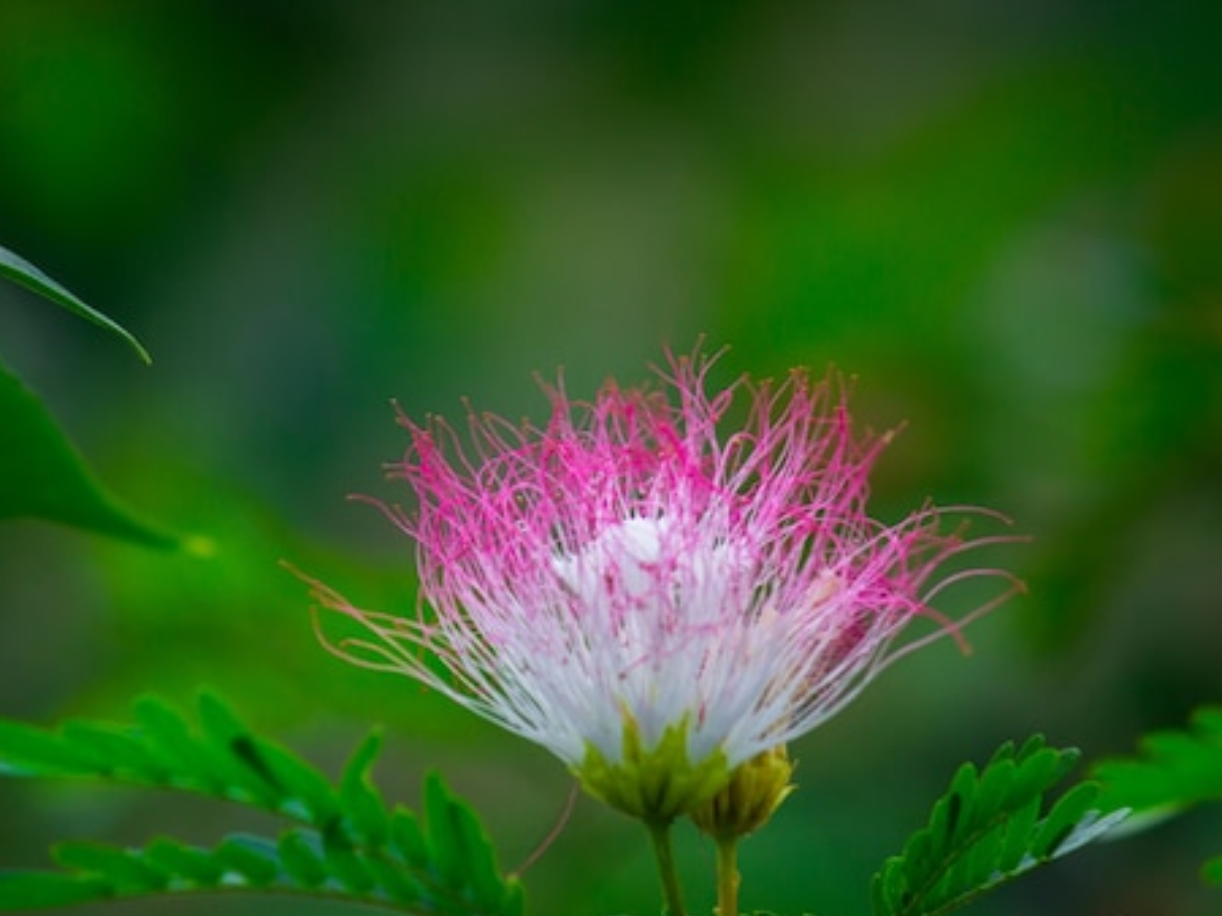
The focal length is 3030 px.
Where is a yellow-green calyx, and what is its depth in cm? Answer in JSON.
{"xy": [654, 776], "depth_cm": 21.7}
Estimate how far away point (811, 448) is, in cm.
23.6
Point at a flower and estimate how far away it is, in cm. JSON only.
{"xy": [659, 575], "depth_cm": 22.4}
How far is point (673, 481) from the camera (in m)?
0.235
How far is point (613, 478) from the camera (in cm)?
23.3
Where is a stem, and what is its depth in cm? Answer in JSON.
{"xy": [676, 901], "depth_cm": 19.8}
